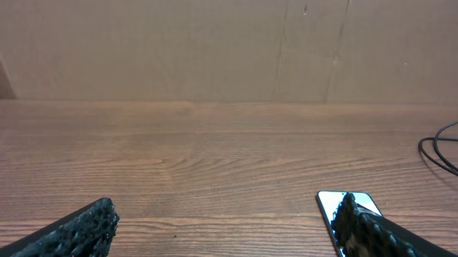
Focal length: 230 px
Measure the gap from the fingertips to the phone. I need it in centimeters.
roughly 27.5 centimeters

